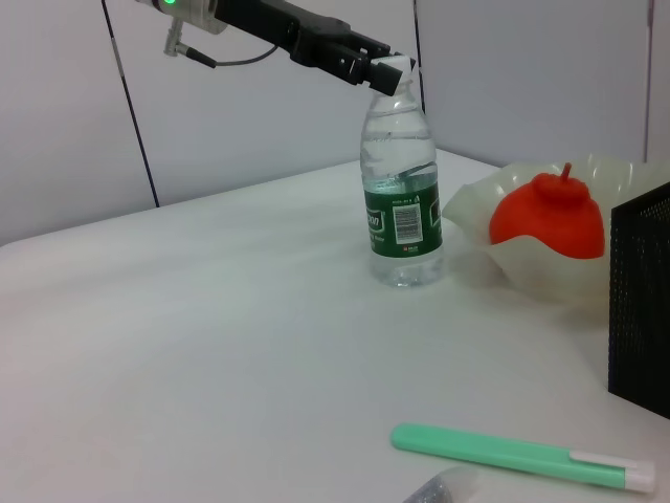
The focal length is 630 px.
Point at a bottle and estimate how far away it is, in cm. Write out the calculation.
Location: (399, 167)
Opposite edges: (390, 57), (407, 285)
Size in pixels = √((407 - 390)² + (285 - 57)²) = 229 px
Real size ≈ 17.8 cm
Depth = focal length · real size / size in pixels = 630 · 17.8 / 229 = 49.0 cm
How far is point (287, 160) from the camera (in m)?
0.905
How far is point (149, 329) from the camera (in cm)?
51.6
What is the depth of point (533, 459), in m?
0.306
